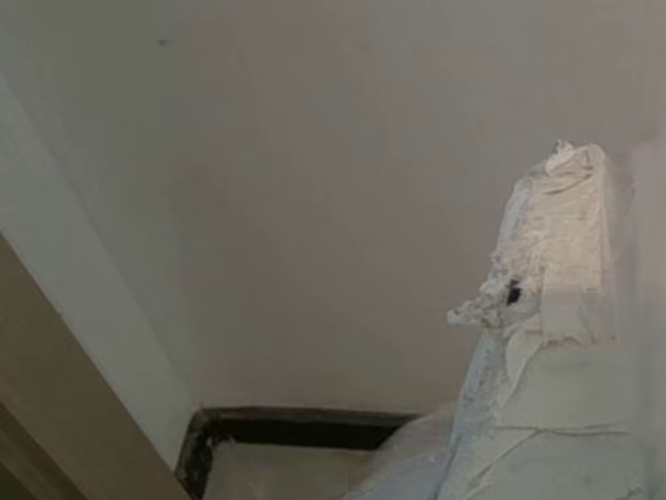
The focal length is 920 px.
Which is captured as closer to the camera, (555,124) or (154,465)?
(555,124)

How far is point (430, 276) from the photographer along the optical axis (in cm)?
66.4

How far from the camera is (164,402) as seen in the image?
809 millimetres

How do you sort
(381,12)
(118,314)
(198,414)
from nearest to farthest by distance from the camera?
(381,12) → (118,314) → (198,414)

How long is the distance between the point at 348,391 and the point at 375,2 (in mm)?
404

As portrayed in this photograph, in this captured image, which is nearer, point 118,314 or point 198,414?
point 118,314

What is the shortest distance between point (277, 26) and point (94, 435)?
12.87 inches

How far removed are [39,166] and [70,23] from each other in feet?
0.361

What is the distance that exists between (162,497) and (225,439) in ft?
0.346

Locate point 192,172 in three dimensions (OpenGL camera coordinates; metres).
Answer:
(-0.088, 0.051, -0.634)

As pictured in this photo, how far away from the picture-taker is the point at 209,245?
69.0 cm

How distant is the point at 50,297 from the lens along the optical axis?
2.106 feet

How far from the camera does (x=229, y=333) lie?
77.6 cm

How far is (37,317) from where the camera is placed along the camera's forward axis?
62.0cm

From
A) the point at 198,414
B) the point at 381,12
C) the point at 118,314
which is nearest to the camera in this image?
the point at 381,12

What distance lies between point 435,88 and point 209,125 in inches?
5.86

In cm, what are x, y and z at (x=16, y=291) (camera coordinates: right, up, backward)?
(-18.4, -2.5, -60.2)

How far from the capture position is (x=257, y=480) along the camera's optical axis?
0.851 m

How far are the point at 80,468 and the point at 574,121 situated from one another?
0.405m

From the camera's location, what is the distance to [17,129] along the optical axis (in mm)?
607

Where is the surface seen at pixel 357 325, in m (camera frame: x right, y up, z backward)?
(0.021, -0.059, -0.731)

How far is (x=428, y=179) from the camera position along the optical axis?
0.590 m

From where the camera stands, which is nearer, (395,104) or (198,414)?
(395,104)
